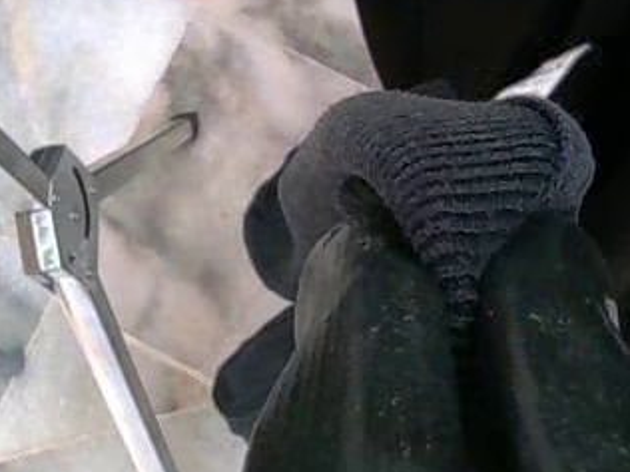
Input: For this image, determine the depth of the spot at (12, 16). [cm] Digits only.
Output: 95.4
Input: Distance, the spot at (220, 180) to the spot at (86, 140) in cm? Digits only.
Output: 15.5
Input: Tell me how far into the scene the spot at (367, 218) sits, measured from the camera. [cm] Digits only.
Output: 8.1
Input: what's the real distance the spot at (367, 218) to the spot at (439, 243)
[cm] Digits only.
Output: 1.0
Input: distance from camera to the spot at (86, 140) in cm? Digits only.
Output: 88.4
